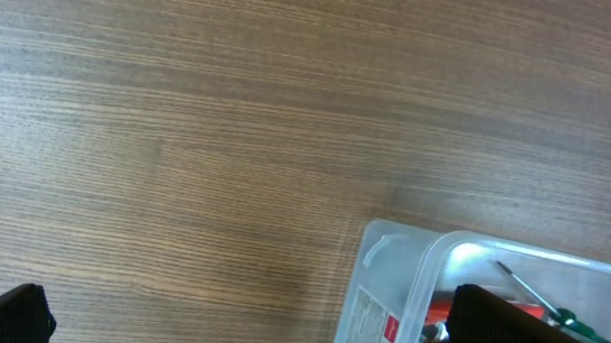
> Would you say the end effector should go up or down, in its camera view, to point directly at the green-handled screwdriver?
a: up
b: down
b
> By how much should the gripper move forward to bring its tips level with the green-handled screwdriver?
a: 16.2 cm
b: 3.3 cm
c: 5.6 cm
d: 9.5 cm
a
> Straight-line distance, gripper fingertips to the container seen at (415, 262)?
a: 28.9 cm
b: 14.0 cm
b
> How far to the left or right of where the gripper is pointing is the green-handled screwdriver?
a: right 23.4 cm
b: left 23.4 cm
a
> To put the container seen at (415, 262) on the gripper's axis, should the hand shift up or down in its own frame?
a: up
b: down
b
